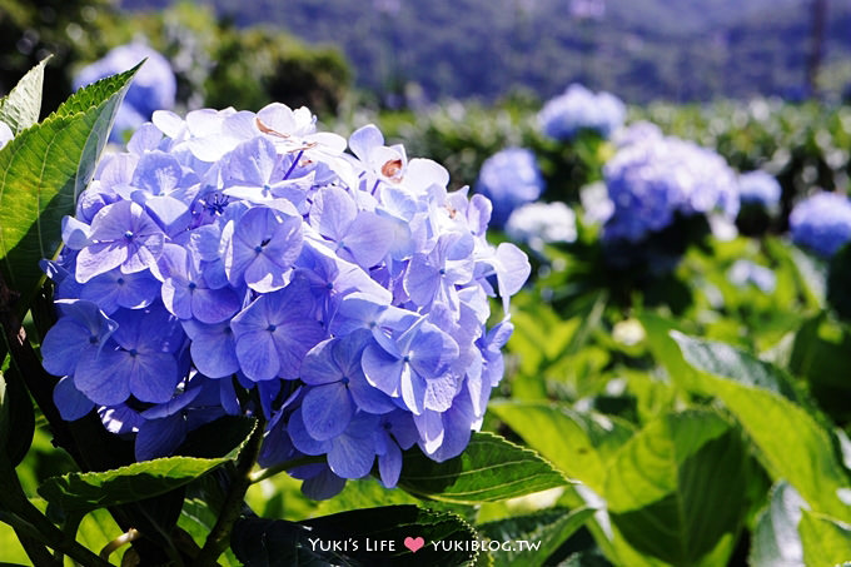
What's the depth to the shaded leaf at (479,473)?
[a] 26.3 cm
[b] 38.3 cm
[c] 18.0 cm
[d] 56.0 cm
[d]
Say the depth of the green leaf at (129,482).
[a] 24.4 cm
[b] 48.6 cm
[b]
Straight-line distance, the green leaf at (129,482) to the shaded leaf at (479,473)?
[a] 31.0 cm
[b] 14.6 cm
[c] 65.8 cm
[b]
